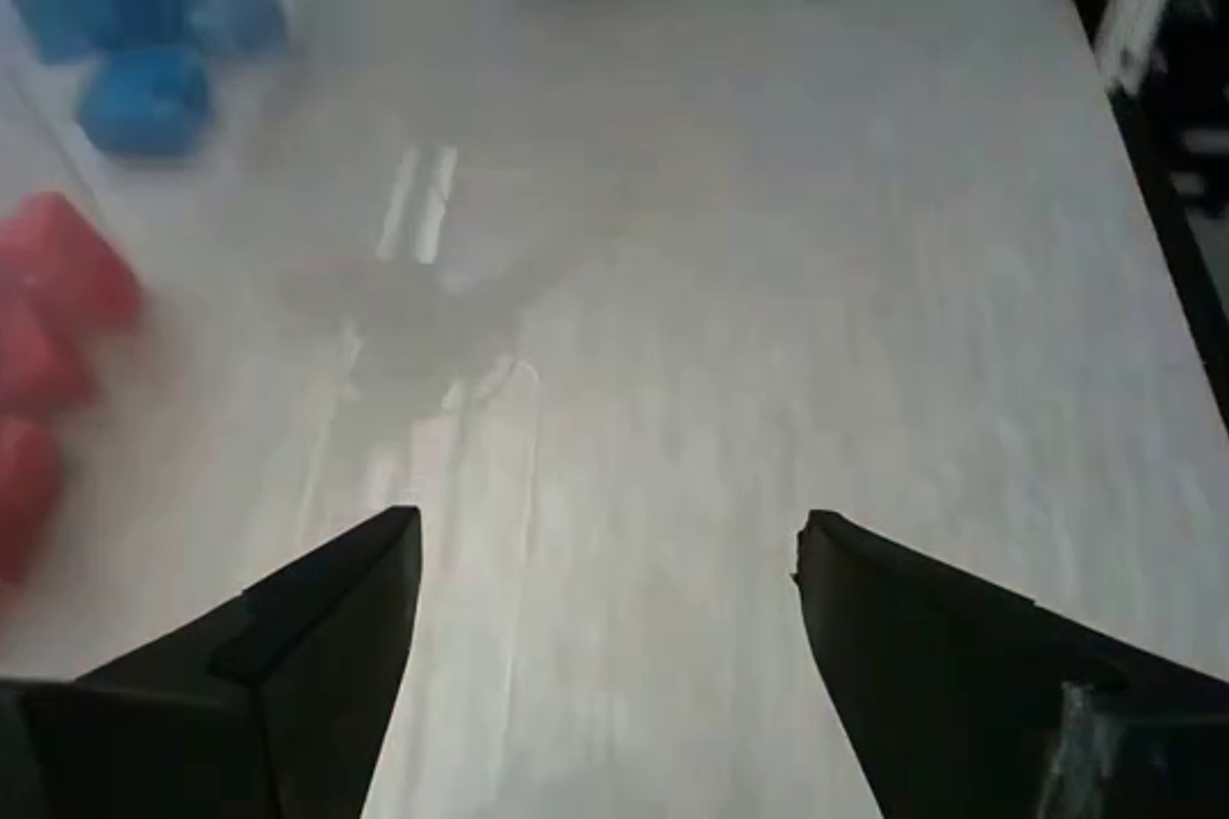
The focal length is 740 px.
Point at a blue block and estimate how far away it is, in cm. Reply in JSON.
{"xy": [144, 112], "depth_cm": 41.9}
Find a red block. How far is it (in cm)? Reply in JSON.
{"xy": [48, 240], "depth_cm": 31.4}
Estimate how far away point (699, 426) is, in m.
0.338
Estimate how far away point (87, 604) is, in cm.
30.8
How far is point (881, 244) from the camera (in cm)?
38.4
